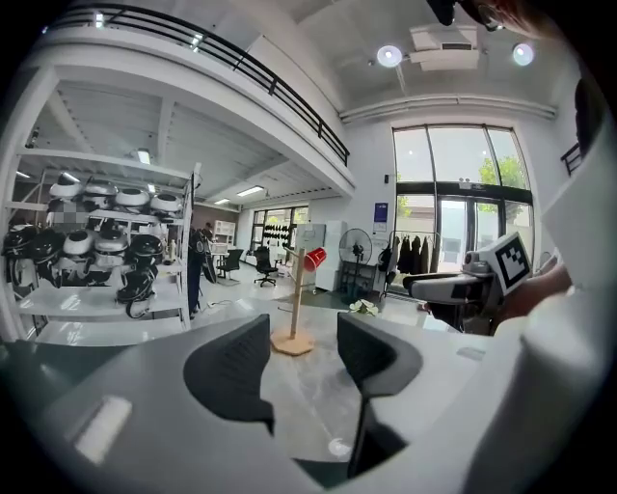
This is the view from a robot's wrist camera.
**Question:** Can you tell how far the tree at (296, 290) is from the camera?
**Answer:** 46cm or so.

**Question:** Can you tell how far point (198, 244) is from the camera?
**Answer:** 170cm or so.

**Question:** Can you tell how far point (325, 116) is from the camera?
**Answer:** 294cm or so.

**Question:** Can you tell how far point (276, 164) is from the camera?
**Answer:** 246cm or so.

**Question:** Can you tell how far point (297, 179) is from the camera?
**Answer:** 354cm or so.

